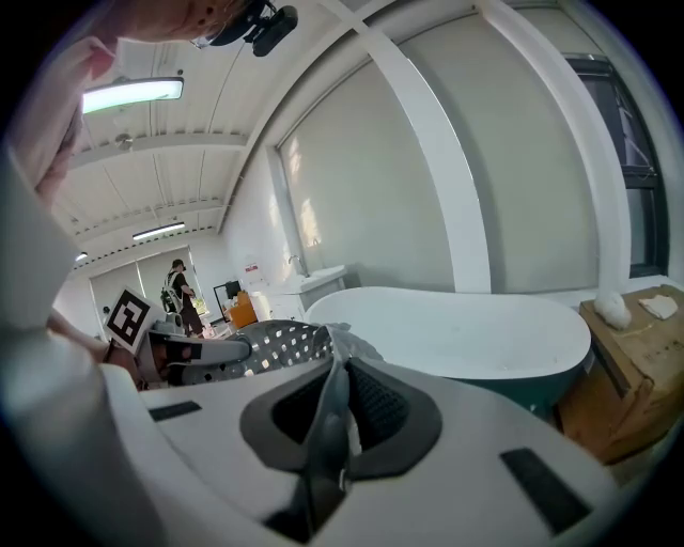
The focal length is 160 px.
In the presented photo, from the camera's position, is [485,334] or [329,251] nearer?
[485,334]

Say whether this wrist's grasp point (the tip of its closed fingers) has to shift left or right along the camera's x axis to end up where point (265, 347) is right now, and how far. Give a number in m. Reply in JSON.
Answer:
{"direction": "left", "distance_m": 0.088}

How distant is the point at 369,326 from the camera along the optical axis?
104.0cm

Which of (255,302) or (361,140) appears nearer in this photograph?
(361,140)

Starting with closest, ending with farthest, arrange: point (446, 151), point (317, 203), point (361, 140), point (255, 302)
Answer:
point (446, 151), point (361, 140), point (317, 203), point (255, 302)

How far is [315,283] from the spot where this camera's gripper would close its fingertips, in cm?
104.6

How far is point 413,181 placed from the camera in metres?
0.954

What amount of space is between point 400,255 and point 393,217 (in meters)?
0.292

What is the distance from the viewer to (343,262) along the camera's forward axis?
5.163 ft

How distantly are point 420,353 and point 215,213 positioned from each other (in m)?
5.201

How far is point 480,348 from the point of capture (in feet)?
2.363

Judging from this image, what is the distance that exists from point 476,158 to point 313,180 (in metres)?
1.414

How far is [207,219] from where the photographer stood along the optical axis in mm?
3684

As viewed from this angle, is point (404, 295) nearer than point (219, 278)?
Yes

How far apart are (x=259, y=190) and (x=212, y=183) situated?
1.436 metres

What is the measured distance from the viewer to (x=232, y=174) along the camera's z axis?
225.0 cm

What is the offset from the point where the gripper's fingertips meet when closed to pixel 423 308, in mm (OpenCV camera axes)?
(508, 132, 831)

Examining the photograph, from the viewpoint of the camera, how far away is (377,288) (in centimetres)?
113.6

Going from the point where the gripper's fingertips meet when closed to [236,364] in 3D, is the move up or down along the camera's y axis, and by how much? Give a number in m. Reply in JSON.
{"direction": "down", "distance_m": 0.057}

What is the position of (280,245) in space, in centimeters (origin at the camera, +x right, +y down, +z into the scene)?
(-79.6, -42.4, 196.8)

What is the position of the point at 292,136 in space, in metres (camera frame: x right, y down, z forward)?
(-0.601, -1.690, 1.512)

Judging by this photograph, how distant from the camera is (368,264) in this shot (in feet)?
4.586

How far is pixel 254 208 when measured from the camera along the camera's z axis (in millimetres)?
2222

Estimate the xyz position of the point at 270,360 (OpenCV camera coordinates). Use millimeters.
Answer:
(-86, 98, 173)

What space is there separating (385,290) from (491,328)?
692 millimetres

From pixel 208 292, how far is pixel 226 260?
114.3 centimetres

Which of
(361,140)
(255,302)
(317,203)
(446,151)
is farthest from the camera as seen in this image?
(255,302)
